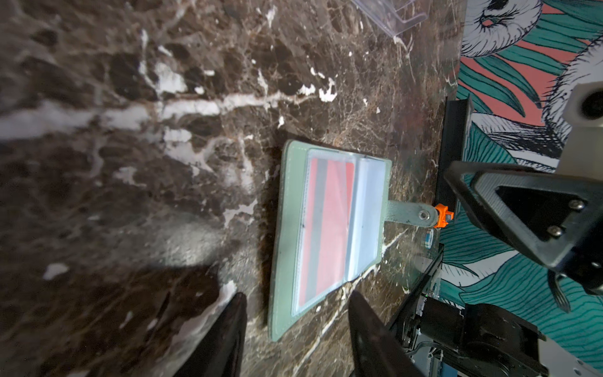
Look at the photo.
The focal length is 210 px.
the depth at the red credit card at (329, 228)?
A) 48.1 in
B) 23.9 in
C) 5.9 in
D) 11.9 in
C)
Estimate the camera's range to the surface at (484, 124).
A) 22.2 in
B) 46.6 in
A)
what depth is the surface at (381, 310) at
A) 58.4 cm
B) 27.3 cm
B)
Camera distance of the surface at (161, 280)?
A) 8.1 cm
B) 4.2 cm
A)
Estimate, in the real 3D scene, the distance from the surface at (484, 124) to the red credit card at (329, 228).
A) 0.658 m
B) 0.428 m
A)
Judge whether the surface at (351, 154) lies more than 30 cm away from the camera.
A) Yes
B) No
B)
